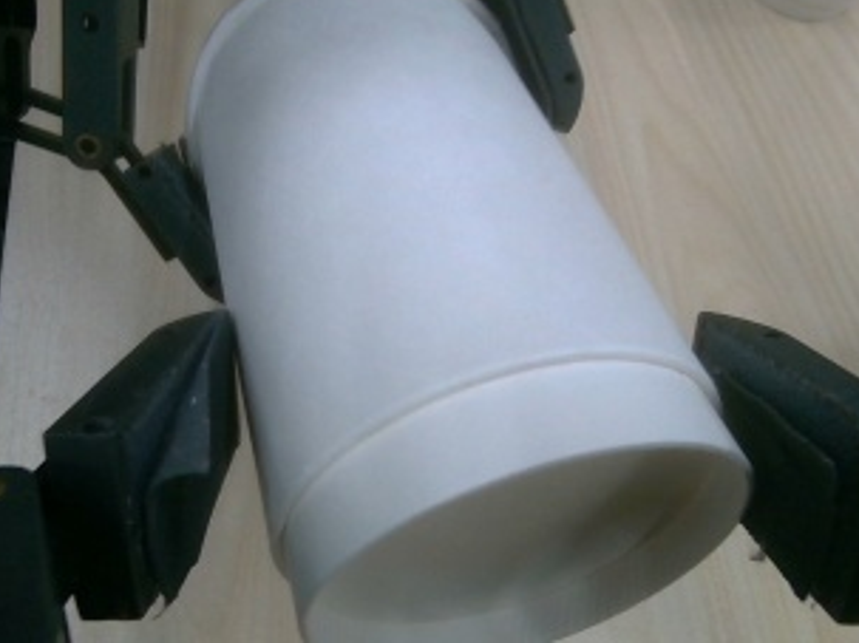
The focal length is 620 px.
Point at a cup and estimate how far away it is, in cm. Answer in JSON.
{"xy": [506, 468], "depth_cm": 5.6}
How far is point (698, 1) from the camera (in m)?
0.29
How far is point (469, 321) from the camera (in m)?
0.07
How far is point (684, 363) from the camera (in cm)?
6.7
